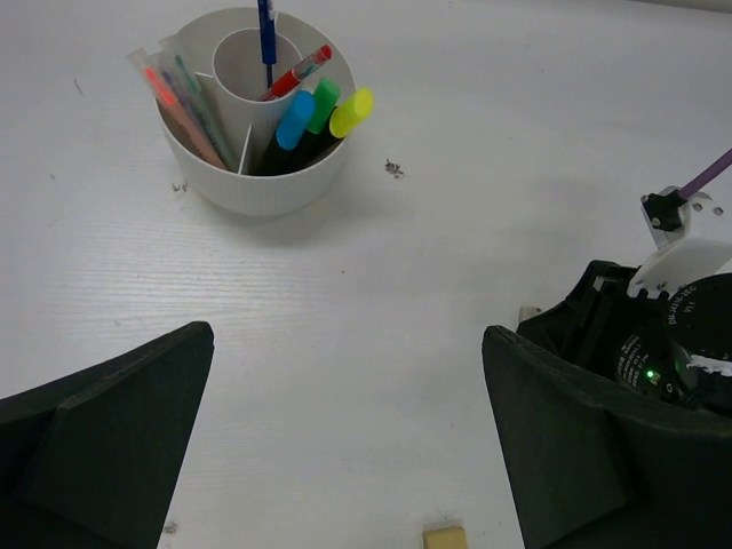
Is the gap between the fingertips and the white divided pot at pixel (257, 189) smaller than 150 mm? No.
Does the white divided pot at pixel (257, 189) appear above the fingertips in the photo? Yes.
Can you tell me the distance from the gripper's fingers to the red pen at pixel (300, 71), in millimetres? Around 210 mm, I'd say.
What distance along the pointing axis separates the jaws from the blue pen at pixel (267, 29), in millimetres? The blue pen at pixel (267, 29): 241 mm.
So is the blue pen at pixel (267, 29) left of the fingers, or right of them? Easy: left.
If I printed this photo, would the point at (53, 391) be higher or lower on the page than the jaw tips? The point at (53, 391) is lower in the photo.
